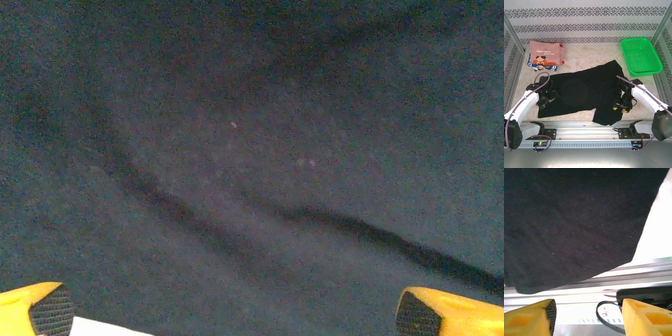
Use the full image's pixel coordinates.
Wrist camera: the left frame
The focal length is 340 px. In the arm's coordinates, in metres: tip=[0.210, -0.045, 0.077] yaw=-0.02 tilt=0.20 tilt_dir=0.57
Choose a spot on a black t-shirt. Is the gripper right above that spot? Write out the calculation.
Black t-shirt: pixel (245, 139)
Spot straight below the gripper: (208, 200)
Error right in the picture ≈ 0.016 m
Error up in the picture ≈ 0.028 m
Picture right, in the arm's axes = (cos(yaw), sin(yaw)) = (cos(-0.02), sin(-0.02)) = (1.000, -0.020)
Picture up, in the arm's axes = (-sin(yaw), cos(yaw)) = (0.020, 1.000)
Move = error right · picture right + error up · picture up = 0.016 · (1.000, -0.020) + 0.028 · (0.020, 1.000) = (0.017, 0.028) m
Goal = tip + move = (0.210, -0.045) + (0.017, 0.028) = (0.227, -0.017) m
Length of the move = √(0.017² + 0.028²) = 0.033 m
Lined up (within 0.02 m)? 0.033 ≥ 0.02, so no
